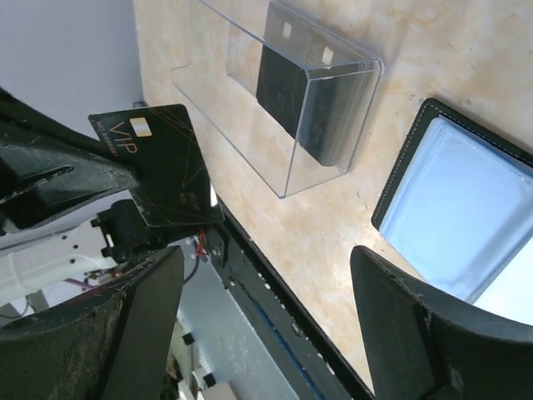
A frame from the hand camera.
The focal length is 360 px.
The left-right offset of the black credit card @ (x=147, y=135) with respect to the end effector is 64 mm to the left.
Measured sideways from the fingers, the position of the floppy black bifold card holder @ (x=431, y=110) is 91 mm to the right.
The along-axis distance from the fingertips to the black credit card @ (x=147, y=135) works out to 69 mm.
